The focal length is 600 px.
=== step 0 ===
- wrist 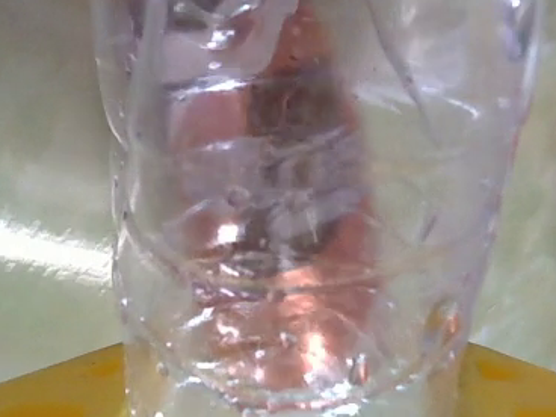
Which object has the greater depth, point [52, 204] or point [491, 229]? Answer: Between point [52, 204] and point [491, 229], the one lying at greater depth is point [491, 229].
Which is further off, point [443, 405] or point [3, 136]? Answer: Out of point [443, 405] and point [3, 136], the one further from the camera is point [3, 136].
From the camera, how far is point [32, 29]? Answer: The estimated depth of point [32, 29] from the camera is 148mm.
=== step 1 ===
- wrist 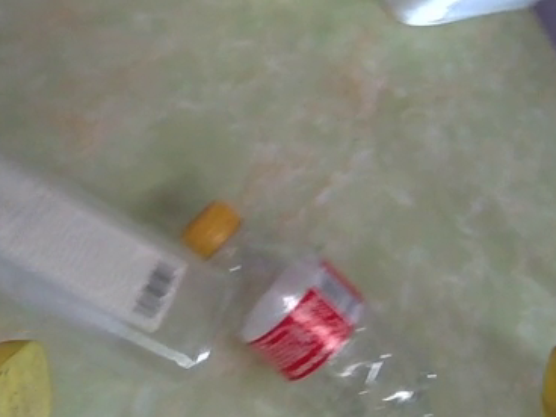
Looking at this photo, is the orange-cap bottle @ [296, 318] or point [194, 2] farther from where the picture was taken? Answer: Depth comparison of the orange-cap bottle @ [296, 318] and point [194, 2]: the farther is point [194, 2].
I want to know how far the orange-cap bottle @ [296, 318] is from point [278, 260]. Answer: The 3D distance between the orange-cap bottle @ [296, 318] and point [278, 260] comes to 72mm.
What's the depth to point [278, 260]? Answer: The distance from the camera to point [278, 260] is 365mm.
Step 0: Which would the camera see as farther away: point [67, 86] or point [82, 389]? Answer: When point [67, 86] and point [82, 389] are compared by camera distance, the farther is point [67, 86].
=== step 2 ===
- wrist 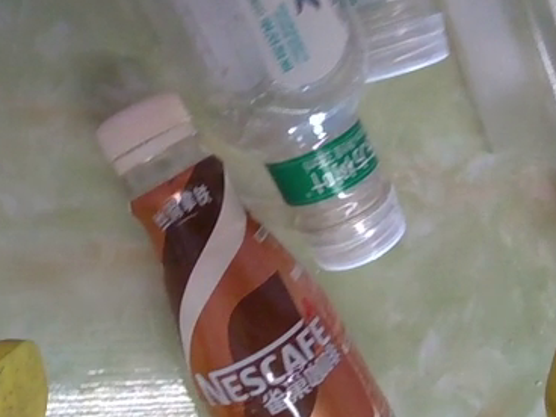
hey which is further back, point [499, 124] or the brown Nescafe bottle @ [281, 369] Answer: Between point [499, 124] and the brown Nescafe bottle @ [281, 369], the greater distance from the camera belongs to point [499, 124].
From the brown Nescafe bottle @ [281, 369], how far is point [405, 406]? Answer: The actual distance between the brown Nescafe bottle @ [281, 369] and point [405, 406] is close to 120mm.
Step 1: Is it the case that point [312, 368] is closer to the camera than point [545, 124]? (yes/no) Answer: yes
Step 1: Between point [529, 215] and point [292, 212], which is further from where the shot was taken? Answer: Ranking point [292, 212] and point [529, 215] by depth, the farther comes out as point [529, 215].
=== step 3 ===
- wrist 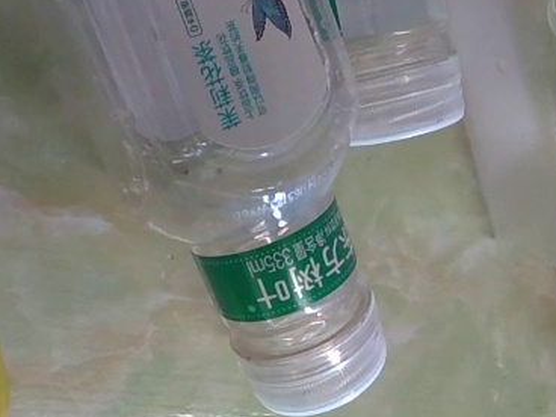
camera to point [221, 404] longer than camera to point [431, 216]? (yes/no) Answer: no
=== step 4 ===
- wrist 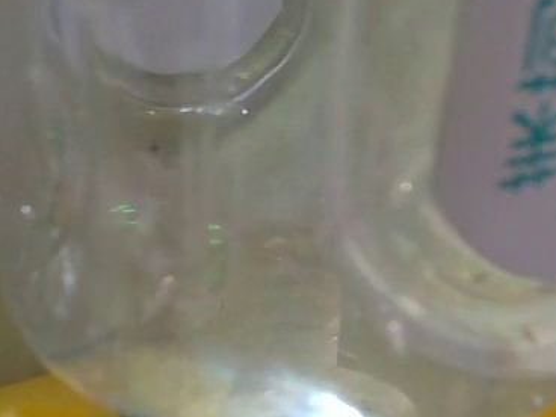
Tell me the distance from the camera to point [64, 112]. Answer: In this image, the depth of point [64, 112] is roughly 69mm.
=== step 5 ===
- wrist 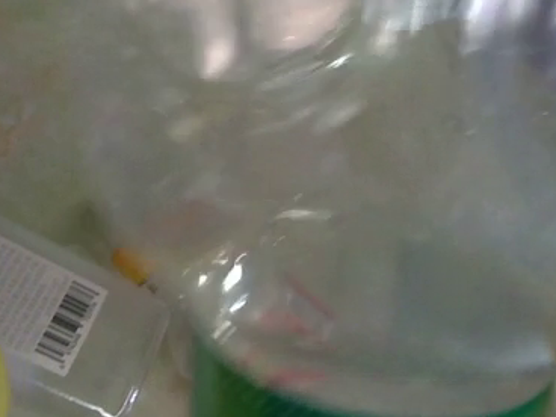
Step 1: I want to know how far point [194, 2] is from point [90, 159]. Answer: In the real scene, point [194, 2] and point [90, 159] are separated by 140mm, point to point.
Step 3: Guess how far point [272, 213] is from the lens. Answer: The picture puts point [272, 213] at a depth of 134mm.
